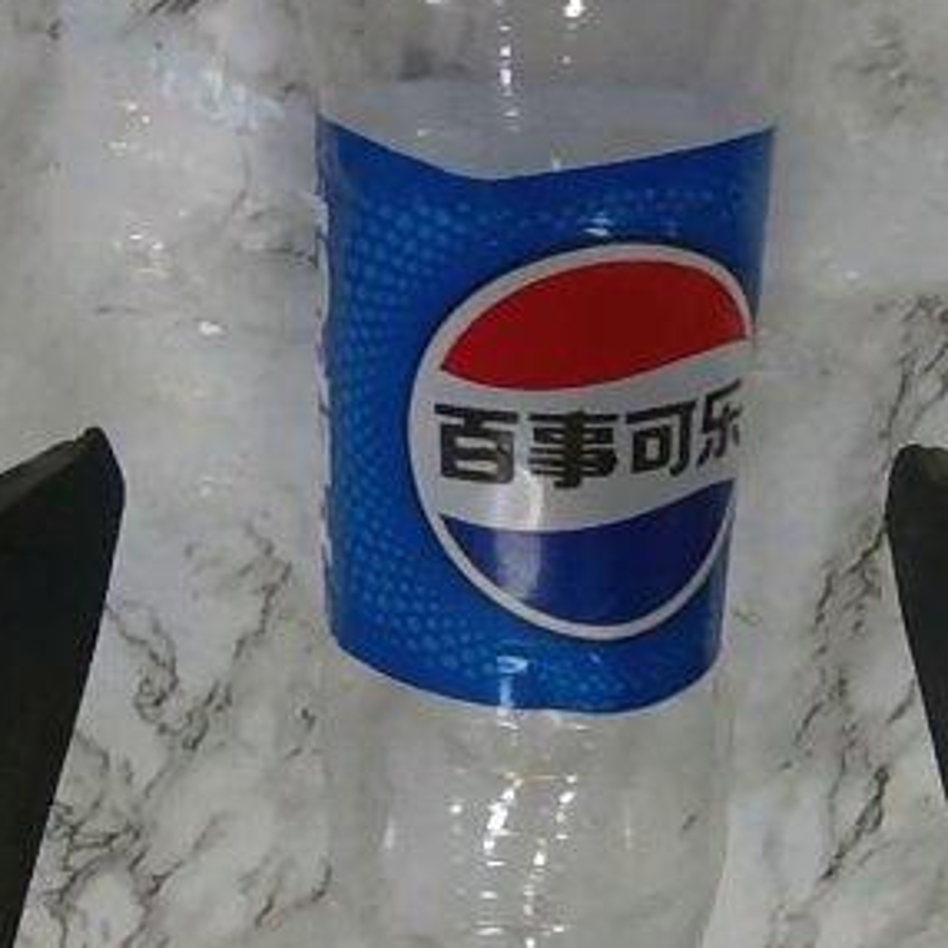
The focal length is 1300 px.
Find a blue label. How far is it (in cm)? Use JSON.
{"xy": [538, 336], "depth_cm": 15.7}
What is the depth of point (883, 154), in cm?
20.3
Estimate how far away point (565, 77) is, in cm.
15.4
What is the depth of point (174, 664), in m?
0.239
